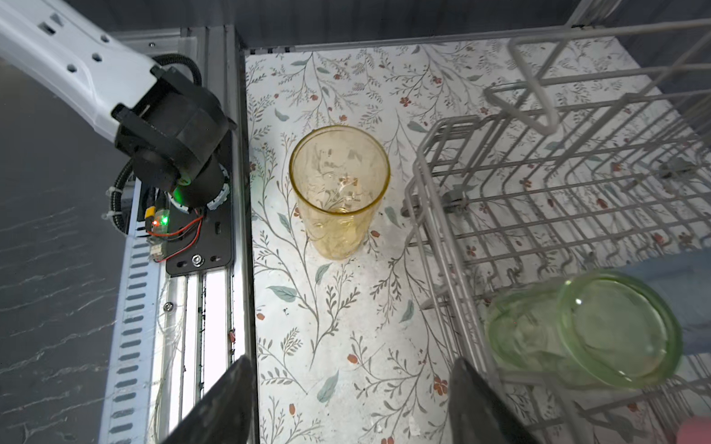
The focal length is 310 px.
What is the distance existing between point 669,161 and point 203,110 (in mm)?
596

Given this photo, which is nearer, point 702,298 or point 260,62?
point 702,298

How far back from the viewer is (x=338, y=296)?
13.58 inches

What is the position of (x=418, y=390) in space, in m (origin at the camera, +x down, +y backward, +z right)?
(0.156, -0.316, 0.063)

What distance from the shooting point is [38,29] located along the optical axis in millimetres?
207

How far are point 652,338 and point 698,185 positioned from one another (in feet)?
1.462

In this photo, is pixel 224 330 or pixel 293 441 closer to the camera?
pixel 293 441

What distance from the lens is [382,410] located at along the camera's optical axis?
0.307 metres

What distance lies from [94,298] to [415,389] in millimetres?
343

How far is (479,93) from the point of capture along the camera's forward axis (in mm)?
490

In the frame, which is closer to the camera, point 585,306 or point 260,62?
point 585,306

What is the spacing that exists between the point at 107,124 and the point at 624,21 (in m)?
0.873

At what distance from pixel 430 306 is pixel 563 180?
10.61 inches

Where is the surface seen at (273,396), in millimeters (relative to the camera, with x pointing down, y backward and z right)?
(156, -304, -79)

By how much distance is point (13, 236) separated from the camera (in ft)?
1.109

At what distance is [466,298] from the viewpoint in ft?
0.650

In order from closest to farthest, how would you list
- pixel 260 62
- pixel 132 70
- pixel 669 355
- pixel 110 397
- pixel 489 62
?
pixel 669 355, pixel 132 70, pixel 110 397, pixel 260 62, pixel 489 62

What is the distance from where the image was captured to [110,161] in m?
0.385

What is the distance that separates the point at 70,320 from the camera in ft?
1.020

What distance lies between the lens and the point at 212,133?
27.1cm

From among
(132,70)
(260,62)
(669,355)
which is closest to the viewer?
(669,355)

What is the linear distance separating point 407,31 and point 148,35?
46.6 centimetres

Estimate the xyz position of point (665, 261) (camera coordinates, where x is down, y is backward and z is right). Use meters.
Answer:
(0.032, -0.281, 0.280)
